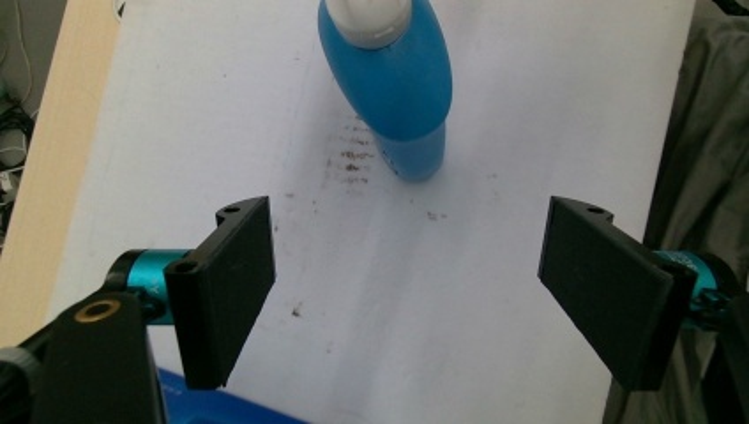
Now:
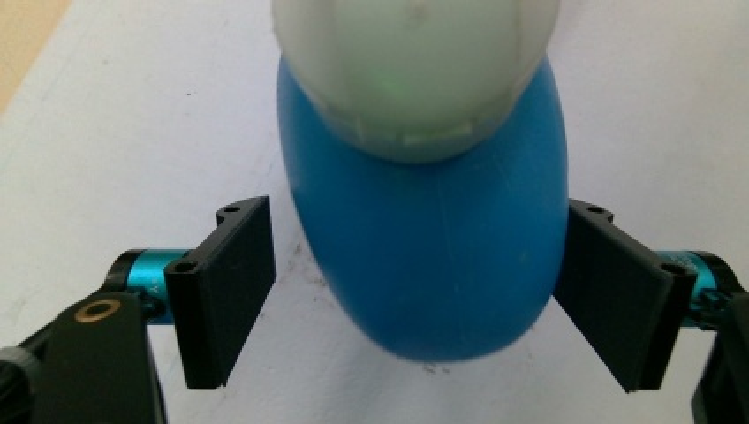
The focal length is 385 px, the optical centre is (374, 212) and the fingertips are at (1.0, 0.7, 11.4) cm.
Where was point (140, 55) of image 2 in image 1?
[181, 55]
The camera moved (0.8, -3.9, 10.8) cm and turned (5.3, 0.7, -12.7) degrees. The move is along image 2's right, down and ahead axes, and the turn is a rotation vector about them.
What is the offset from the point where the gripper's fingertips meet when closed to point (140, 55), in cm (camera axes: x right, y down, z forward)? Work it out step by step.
Match in image 1: (181, 55)
Lens distortion: small
Without the rotation = (181, 55) rotated by (-5.3, -0.7, 12.7) degrees = (217, 57)
Shift in x = 217 - 140 = 77 px
Pixels from centre = 217 - 374 = -157 px
Depth = (focal length × move right - pixels from centre × move ahead) / shift = (385 × 0.8 - (-157) × 10.8) / 77 = (308 - (-1695.6)) / 77 = 2003.6 / 77 = 26.0 cm
Right of the camera ≈ -16.0 cm
Down from the camera ≈ -10.7 cm
From the fingertips = (right, down, depth) - fingertips = (-16.0, -10.7, 26.0) - (1.0, 0.7, 11.4) = (-17.0, -11.4, 14.6) cm
If I closed now, would that point be between the fingertips? no
